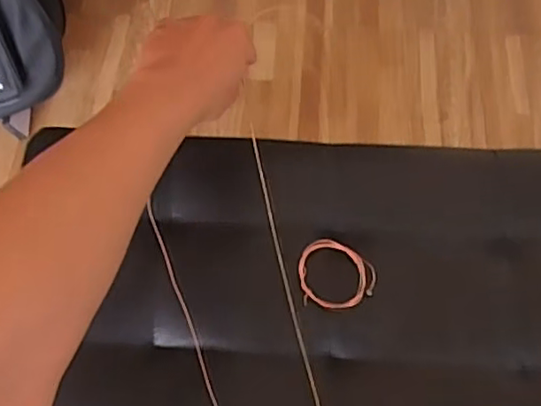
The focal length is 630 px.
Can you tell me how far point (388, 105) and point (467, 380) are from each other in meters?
0.852

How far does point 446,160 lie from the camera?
1.922ft

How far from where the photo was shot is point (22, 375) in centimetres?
25.1

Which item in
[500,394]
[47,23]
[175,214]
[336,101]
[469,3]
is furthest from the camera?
[469,3]

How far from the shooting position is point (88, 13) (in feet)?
4.477

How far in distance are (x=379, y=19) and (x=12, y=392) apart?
4.306 ft

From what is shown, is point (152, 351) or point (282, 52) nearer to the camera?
point (152, 351)

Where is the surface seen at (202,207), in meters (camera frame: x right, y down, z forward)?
(-0.060, 0.004, 0.554)

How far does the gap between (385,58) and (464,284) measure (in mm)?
911

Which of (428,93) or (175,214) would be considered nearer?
(175,214)

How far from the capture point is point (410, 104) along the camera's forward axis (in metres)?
1.285

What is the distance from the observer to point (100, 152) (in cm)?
32.8

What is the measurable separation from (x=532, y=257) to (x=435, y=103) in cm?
79.2

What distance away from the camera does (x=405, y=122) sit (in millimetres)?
1251

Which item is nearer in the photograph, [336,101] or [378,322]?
[378,322]

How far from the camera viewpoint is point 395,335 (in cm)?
50.2

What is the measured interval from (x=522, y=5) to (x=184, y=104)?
126.2cm

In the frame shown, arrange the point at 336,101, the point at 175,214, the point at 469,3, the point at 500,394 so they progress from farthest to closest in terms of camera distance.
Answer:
the point at 469,3 → the point at 336,101 → the point at 175,214 → the point at 500,394

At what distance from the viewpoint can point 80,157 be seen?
1.050 feet

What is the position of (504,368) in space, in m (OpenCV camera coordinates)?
(0.183, 0.130, 0.504)

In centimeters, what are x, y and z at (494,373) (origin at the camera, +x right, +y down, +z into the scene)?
(17.5, 13.3, 50.2)

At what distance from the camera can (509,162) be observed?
595mm

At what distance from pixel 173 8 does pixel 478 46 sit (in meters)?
0.664
